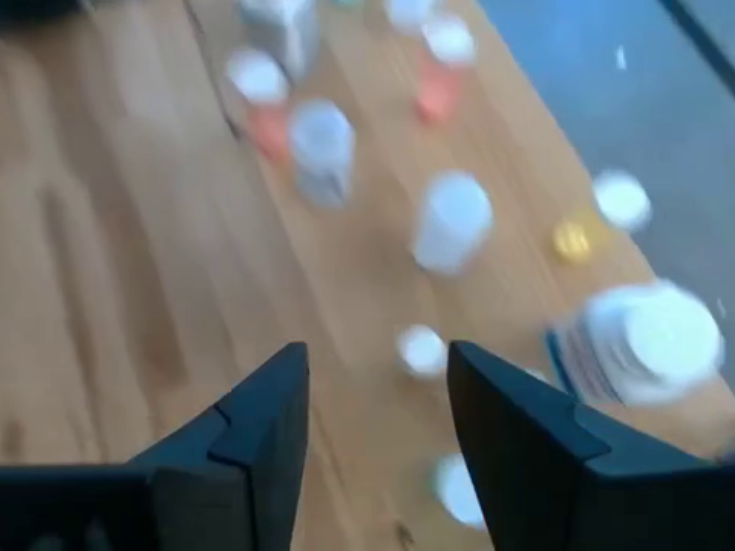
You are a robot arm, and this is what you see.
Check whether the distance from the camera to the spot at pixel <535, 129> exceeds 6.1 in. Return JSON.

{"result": true}

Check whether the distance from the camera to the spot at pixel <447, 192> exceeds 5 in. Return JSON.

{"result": true}

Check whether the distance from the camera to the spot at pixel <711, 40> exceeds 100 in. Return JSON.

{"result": false}

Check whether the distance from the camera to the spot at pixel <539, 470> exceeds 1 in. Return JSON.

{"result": true}

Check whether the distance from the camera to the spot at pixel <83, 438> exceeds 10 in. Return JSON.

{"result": true}

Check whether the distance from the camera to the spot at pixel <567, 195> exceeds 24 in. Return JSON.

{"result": false}

